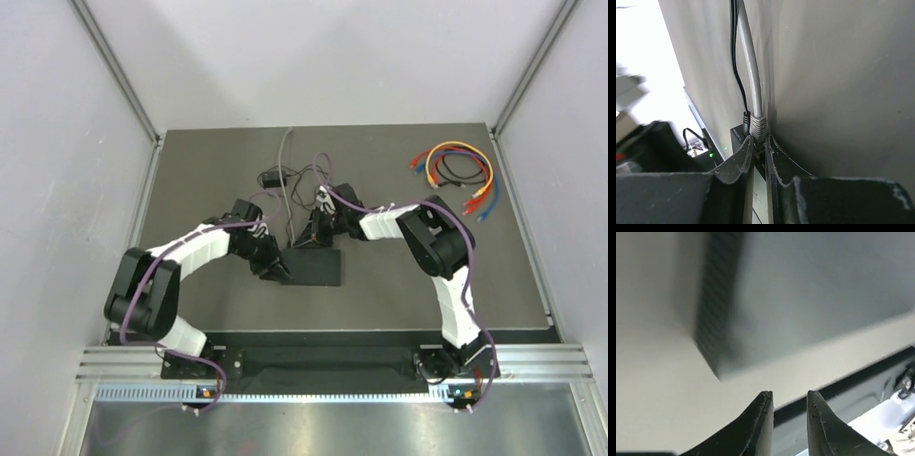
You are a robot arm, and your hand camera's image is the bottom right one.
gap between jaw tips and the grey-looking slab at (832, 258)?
6.5 cm.
